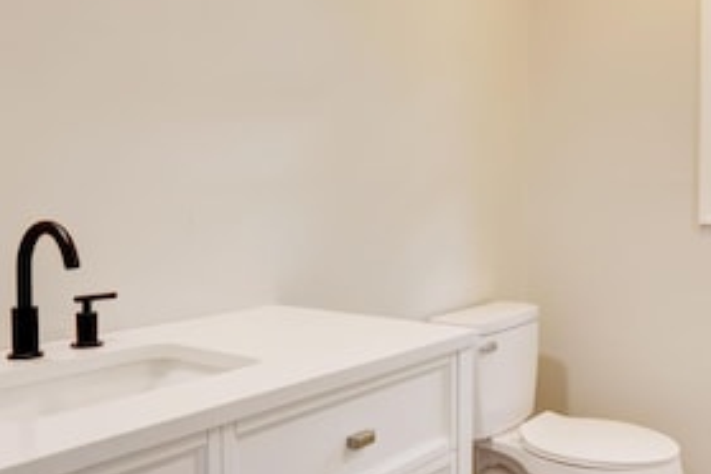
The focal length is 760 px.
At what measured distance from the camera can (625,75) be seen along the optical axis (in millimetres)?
2506

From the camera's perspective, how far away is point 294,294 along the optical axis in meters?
1.95

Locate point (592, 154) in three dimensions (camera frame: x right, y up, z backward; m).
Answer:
(0.85, 0.30, -2.61)

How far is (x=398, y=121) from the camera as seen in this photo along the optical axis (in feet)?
7.29

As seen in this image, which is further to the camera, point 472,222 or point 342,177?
point 472,222

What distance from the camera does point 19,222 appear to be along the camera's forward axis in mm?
1488

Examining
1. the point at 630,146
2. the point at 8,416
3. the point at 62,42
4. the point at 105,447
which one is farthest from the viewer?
the point at 630,146

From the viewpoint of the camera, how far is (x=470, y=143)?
2498 mm

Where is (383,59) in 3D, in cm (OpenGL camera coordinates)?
(9, 50, -216)

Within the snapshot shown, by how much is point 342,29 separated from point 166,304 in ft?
2.75

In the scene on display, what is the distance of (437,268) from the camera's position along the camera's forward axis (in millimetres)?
2384

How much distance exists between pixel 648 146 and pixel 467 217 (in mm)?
678

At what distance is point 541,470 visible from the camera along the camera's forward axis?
6.95 feet

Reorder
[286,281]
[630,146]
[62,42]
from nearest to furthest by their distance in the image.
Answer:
[62,42], [286,281], [630,146]

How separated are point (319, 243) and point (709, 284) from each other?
131 centimetres

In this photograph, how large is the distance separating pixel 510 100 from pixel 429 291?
80 centimetres

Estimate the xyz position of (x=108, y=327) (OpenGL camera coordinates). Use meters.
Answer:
(-0.46, -0.17, -1.62)

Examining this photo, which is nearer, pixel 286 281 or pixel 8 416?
pixel 8 416

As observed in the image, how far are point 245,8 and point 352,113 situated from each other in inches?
15.9

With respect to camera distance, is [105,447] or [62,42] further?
[62,42]

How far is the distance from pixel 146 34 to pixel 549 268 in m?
1.66

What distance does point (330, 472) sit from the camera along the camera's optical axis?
4.06 feet

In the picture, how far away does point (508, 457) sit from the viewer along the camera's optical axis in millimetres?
2319
